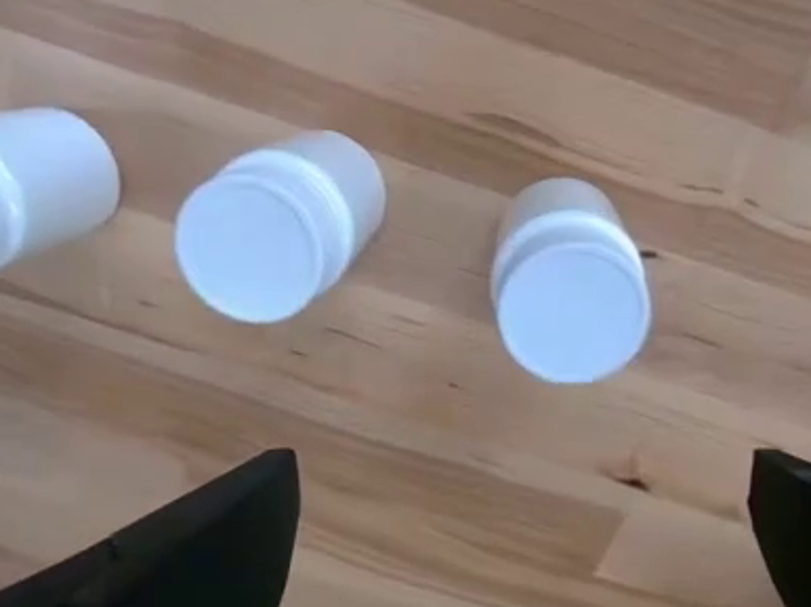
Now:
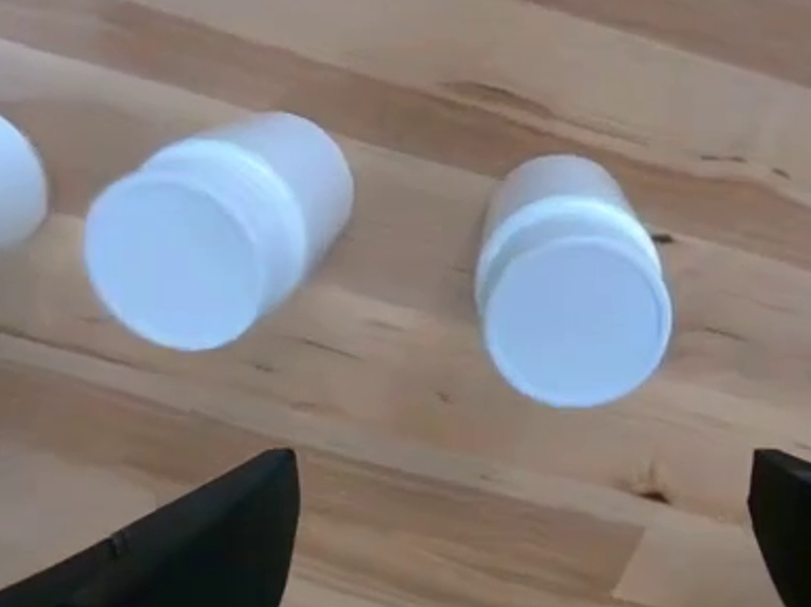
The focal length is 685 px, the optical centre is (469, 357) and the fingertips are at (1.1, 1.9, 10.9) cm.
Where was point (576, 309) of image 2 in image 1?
[574, 301]
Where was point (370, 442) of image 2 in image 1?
[384, 423]
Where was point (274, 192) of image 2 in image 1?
[330, 197]
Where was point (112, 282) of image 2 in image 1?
[197, 262]
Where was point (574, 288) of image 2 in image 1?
[573, 284]
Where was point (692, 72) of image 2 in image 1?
[676, 114]
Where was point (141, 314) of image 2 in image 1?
[216, 290]
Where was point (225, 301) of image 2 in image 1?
[288, 282]
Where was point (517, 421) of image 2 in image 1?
[517, 410]
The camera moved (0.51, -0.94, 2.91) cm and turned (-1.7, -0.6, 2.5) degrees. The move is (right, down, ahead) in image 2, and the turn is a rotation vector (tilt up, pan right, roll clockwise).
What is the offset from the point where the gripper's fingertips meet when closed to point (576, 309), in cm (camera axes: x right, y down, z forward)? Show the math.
Match in image 1: (574, 301)
Lens distortion: small
Corrected for the turn = (574, 301) rotated by (1.7, 0.6, -2.5) degrees = (579, 276)
Disparity in y = 276 - 309 = -33 px
Pixels from centre = 276 - 357 = -81 px
Depth = (focal length * move down - pixels from centre * move ahead) / disparity = (685 * (-0.94) - (-81) * 2.91) / (-33) = (-643.9 - (-235.71)) / (-33) = -408.19 / (-33) = 12.4 cm
Right of the camera = (x - centre x) * depth / focal length = (576 - 469) * 12.4 / 685 = 1.9 cm
Down from the camera = (y - centre y) * depth / focal length = (309 - 357) * 12.4 / 685 = -0.9 cm
From the fingertips = (right, down, depth) - fingertips = (1.9, -0.9, 12.4) - (1.1, 1.9, 10.9) = (0.8, -2.8, 1.5) cm
Between the fingers? no
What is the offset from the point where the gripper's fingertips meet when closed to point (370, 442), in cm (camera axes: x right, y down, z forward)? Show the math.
Match in image 1: (384, 423)
Lens distortion: small
Corrected for the turn = (384, 423) rotated by (1.7, 0.6, -2.5) degrees = (394, 406)
Disparity in y = 406 - 442 = -36 px
Pixels from centre = 406 - 357 = 49 px
Depth = (focal length * move down - pixels from centre * move ahead) / disparity = (685 * (-0.94) - 49 * 2.91) / (-36) = (-643.9 - 142.59) / (-36) = -786.49 / (-36) = 21.8 cm
Right of the camera = (x - centre x) * depth / focal length = (370 - 469) * 21.8 / 685 = -3.2 cm
Down from the camera = (y - centre y) * depth / focal length = (442 - 357) * 21.8 / 685 = 2.7 cm
From the fingertips = (right, down, depth) - fingertips = (-3.2, 2.7, 21.8) - (1.1, 1.9, 10.9) = (-4.3, 0.8, 10.9) cm
Between the fingers? no
